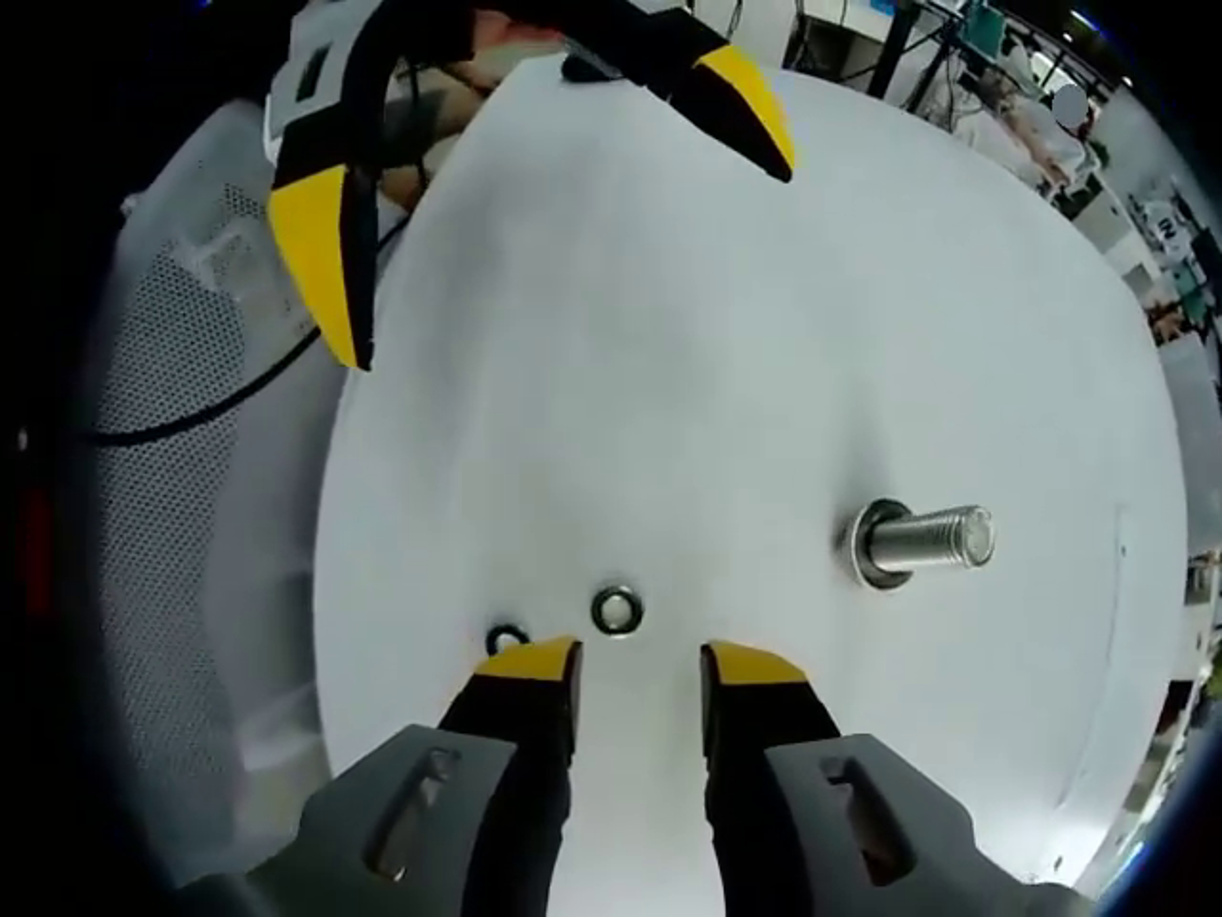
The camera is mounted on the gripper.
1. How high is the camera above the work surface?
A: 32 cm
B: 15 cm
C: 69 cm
B
